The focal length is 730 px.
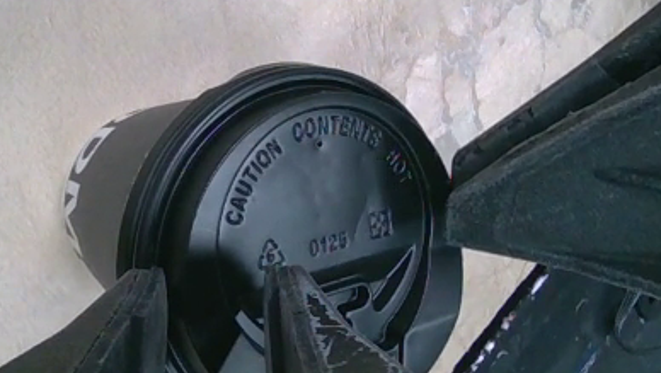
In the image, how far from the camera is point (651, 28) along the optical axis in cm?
16.4

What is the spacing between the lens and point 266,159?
6.16 inches

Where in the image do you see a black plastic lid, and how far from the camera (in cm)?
[298,203], 16.2 cm

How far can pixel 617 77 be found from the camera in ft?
0.548

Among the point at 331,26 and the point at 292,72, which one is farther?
the point at 331,26

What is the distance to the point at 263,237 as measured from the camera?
157mm

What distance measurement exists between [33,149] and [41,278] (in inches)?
1.76

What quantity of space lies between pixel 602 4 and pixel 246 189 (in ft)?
1.029

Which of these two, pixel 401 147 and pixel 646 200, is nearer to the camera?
pixel 646 200

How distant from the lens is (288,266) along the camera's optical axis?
149mm

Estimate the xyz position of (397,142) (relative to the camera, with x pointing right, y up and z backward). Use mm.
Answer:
(16, 11, -179)

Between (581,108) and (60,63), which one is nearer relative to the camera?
(581,108)

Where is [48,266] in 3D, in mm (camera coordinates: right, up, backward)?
(-98, -28, -246)

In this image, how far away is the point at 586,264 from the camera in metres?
0.161

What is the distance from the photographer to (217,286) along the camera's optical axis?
0.151 m

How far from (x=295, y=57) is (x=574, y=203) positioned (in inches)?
6.38

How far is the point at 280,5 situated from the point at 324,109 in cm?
13.6

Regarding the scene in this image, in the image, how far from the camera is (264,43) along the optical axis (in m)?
0.286
